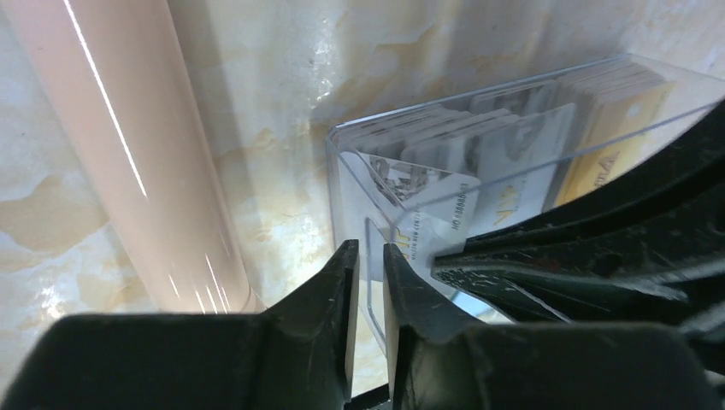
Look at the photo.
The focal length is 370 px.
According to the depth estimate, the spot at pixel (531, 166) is 18cm from the camera.
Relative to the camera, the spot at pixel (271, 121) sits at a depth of 14cm.
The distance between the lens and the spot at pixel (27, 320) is 15cm.
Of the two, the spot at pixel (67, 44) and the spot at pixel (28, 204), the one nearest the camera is the spot at pixel (67, 44).
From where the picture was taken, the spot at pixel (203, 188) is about 12cm away.
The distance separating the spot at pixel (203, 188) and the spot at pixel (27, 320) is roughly 10cm.
